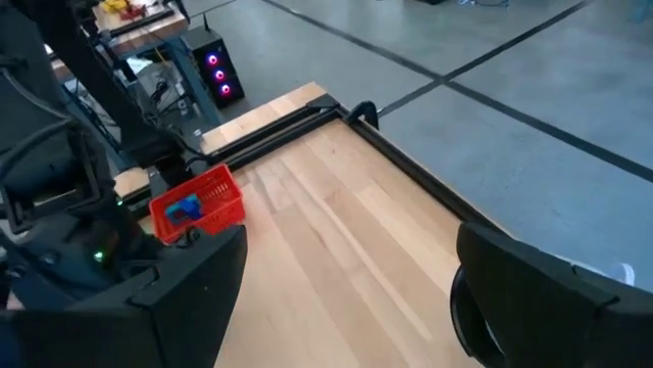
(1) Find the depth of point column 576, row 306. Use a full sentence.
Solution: The distance between the lens and point column 576, row 306 is 2.5 inches.
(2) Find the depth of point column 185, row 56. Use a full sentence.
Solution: The distance between the lens and point column 185, row 56 is 73.6 inches.
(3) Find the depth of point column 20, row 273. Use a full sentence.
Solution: The distance between the lens and point column 20, row 273 is 9.6 inches.
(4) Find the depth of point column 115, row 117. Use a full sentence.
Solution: The distance between the lens and point column 115, row 117 is 20.5 inches.
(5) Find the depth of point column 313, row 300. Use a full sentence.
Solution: The distance between the lens and point column 313, row 300 is 18.4 inches.
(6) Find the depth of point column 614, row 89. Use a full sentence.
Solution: The distance between the lens and point column 614, row 89 is 73.8 inches.
